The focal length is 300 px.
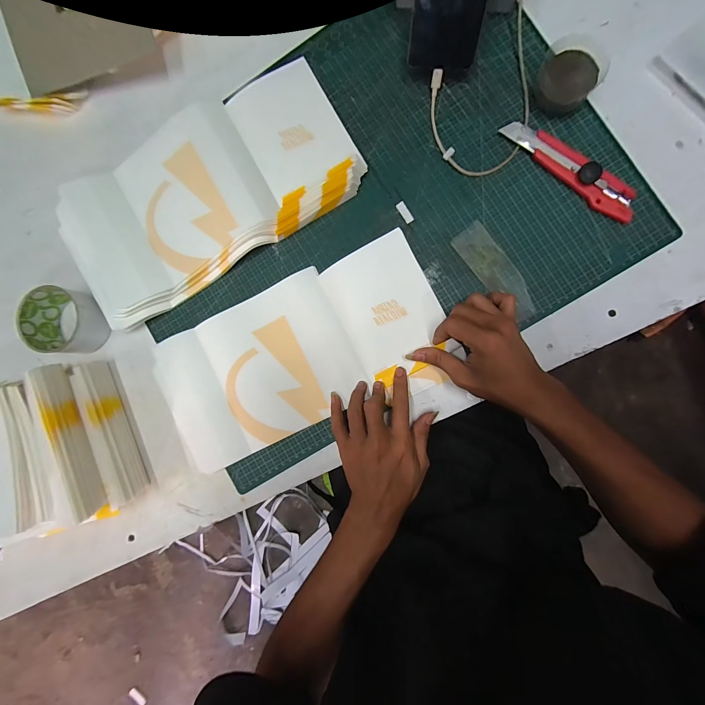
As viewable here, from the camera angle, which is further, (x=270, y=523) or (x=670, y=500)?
(x=270, y=523)

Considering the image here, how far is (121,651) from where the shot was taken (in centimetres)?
116.9

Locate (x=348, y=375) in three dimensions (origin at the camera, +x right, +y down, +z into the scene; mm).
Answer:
(-5, 28, 367)

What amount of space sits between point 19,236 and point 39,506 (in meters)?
0.374

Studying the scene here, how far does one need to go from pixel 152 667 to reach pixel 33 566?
126.8 centimetres

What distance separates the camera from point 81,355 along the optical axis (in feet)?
1.280

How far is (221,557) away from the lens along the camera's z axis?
1.090 metres

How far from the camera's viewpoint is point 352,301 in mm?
361

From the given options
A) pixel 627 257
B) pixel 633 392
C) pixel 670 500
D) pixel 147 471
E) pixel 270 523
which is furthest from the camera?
pixel 270 523

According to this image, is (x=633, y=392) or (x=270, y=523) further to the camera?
(x=270, y=523)

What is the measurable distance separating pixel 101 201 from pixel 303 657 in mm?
579

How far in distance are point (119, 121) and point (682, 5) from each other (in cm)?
71.3

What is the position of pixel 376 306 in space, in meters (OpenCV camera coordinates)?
(0.028, -0.054, 0.354)

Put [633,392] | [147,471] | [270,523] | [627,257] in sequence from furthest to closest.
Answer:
[270,523] > [633,392] > [147,471] > [627,257]

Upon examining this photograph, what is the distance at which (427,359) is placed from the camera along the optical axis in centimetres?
33.9

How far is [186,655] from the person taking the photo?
112.2cm

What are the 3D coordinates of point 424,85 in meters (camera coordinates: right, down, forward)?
(0.088, -0.326, 0.367)

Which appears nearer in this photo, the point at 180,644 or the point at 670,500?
the point at 670,500

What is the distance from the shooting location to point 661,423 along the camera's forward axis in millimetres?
849

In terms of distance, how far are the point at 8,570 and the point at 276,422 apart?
17.76 inches

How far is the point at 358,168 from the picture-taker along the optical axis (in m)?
0.355

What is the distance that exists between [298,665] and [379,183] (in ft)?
1.752

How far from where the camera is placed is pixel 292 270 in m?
0.378
